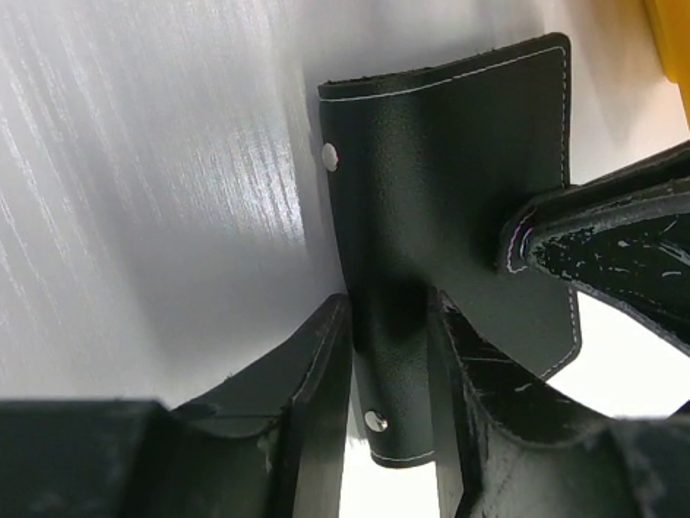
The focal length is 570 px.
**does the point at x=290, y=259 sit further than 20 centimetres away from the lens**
No.

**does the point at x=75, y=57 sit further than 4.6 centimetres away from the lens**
Yes.

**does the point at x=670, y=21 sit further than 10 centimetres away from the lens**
Yes.

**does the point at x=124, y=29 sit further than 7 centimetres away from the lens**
Yes.

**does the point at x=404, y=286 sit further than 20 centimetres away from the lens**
No.

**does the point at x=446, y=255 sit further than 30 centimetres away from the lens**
No.

